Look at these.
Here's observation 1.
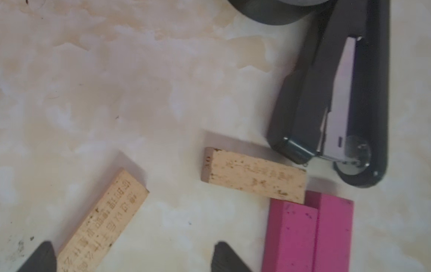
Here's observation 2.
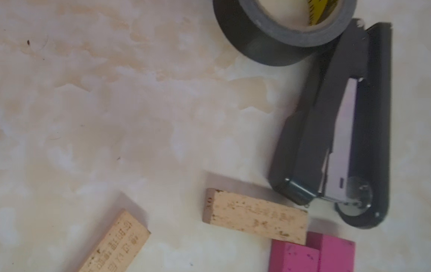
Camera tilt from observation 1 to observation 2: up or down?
up
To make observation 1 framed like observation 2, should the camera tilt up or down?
up
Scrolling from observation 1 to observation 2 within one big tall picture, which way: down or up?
up
